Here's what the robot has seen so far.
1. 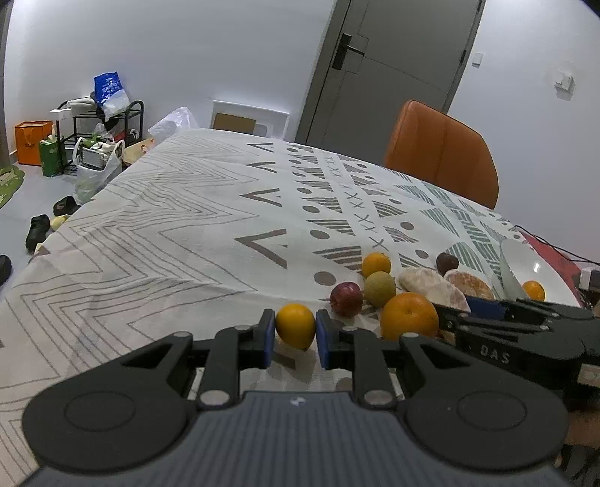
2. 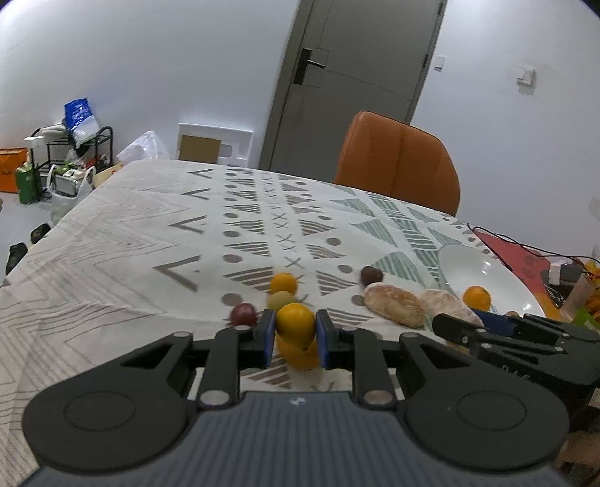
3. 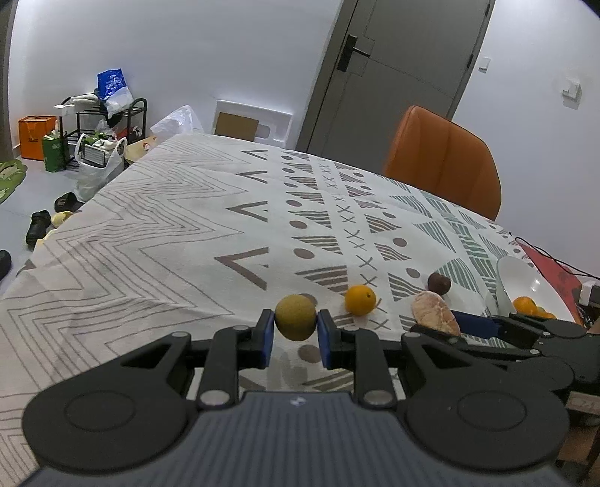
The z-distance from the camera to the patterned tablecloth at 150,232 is 220 mm.
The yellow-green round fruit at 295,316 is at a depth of 142 mm.
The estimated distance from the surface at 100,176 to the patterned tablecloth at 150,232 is 1421 mm.
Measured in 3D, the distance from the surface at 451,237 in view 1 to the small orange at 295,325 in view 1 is 309 mm.
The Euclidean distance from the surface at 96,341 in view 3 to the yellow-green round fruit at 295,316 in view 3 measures 128 mm.
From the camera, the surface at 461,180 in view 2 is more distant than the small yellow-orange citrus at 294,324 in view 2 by 1045 mm.
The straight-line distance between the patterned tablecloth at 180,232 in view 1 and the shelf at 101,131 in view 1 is 1693 mm.
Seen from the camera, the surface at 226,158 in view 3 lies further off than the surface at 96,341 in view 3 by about 244 mm.
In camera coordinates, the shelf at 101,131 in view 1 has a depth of 1286 mm.
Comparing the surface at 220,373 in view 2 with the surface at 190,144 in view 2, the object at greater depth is the surface at 190,144 in view 2.
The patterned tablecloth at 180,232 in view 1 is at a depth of 215 mm.
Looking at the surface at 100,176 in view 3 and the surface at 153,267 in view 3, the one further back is the surface at 100,176 in view 3.
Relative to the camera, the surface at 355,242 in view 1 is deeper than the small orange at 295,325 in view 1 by 131 mm.
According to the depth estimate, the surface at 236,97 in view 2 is 1437 mm from the camera.
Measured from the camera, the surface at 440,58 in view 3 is 1230 mm away.
